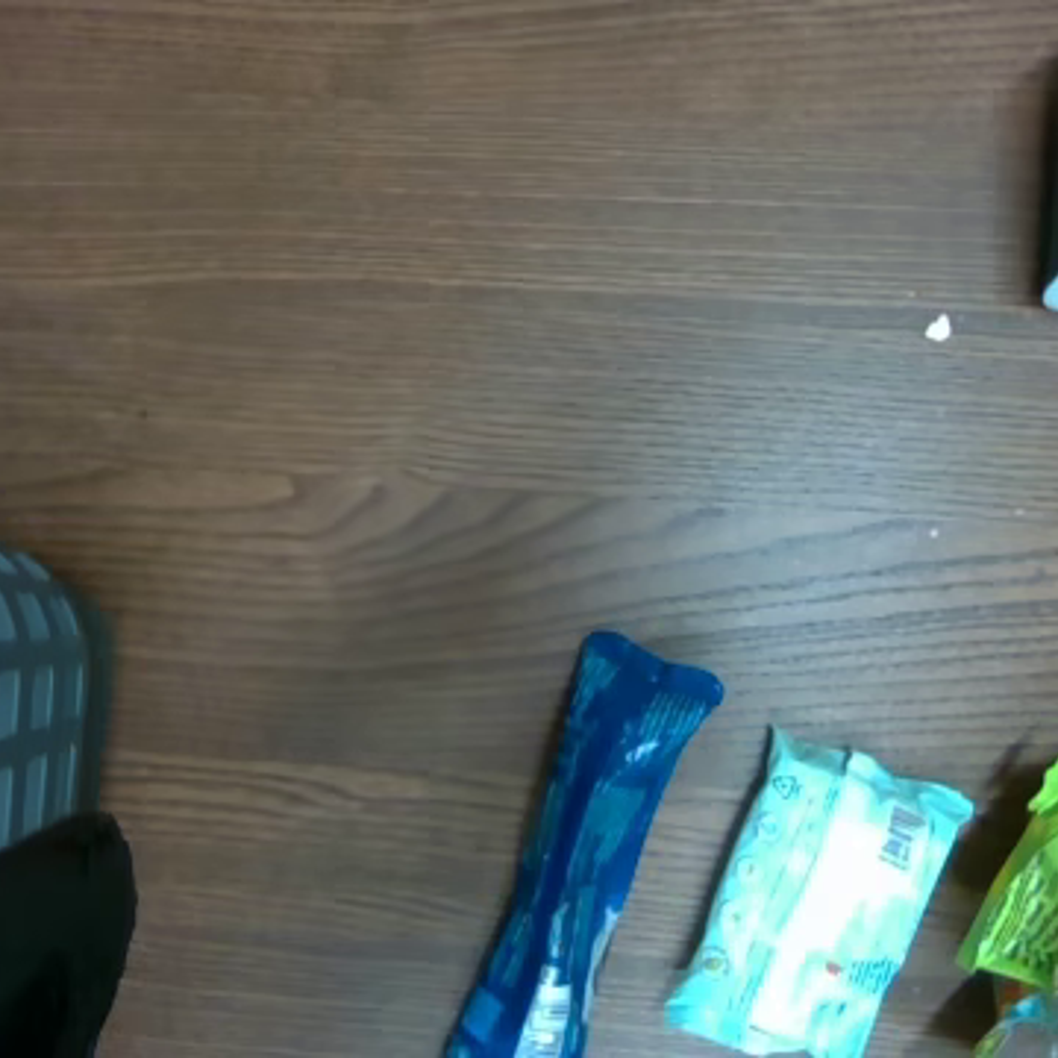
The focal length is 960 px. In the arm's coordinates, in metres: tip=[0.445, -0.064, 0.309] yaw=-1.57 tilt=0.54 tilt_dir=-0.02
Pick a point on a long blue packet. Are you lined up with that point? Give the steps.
Long blue packet: at (648, 700)
Spot straight below the gripper: (608, 679)
Error right in the picture ≈ 0.015 m
Error up in the picture ≈ -0.008 m
Picture right, in the arm's axes = (cos(yaw), sin(yaw)) = (cos(-1.57), sin(-1.57)) = (0.001, -1.000)
Picture up, in the arm's axes = (-sin(yaw), cos(yaw)) = (1.000, 0.001)
Move = error right × picture right + error up × picture up = 0.015 × (0.001, -1.000) + (-0.008) × (1.000, 0.001) = (-0.008, -0.015) m
Target = tip + move = (0.445, -0.064) + (-0.008, -0.015) = (0.437, -0.079) m
Length of the move = √((-0.008)² + (-0.015)²) = 0.017 m
Lined up (within 0.02 m)? 0.017 < 0.02, so yes
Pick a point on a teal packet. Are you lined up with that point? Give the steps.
Teal packet: at (847, 833)
Spot straight below the gripper: (608, 679)
Error right in the picture ≈ 0.095 m
Error up in the picture ≈ -0.059 m
Picture right, in the arm's axes = (cos(yaw), sin(yaw)) = (cos(-1.57), sin(-1.57)) = (0.001, -1.000)
Picture up, in the arm's axes = (-sin(yaw), cos(yaw)) = (1.000, 0.001)
Move = error right × picture right + error up × picture up = 0.095 × (0.001, -1.000) + (-0.059) × (1.000, 0.001) = (-0.059, -0.095) m
Target = tip + move = (0.445, -0.064) + (-0.059, -0.095) = (0.386, -0.159) m
Length of the move = √((-0.059)² + (-0.095)²) = 0.112 m
Lined up (within 0.02 m)? 0.112 ≥ 0.02, so no
